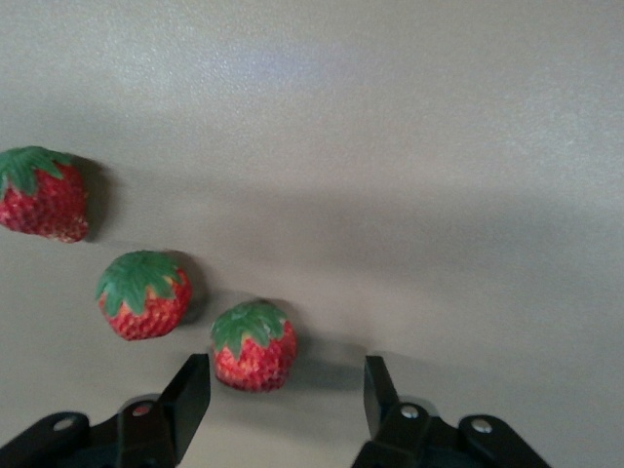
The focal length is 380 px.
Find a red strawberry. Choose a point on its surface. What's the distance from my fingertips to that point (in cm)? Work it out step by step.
Where the fingertips would meet: at (289, 372), depth ≈ 16.4 cm
Red strawberry: at (254, 338), depth ≈ 13.1 cm
Forward = object depth - fingertip depth = 13.1 - 16.4 = -3.3 cm
Right of the fingertips ≈ -1.0 cm
Down from the fingertips ≈ -2.4 cm
Straight-line distance = sqrt(forward^2 + right^2 + down^2) = sqrt((-3.3)^2 + (-1.0)^2 + (-2.4)^2) = 4.2 cm
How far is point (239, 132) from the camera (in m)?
0.138
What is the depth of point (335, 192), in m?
0.141
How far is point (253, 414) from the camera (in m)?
0.167
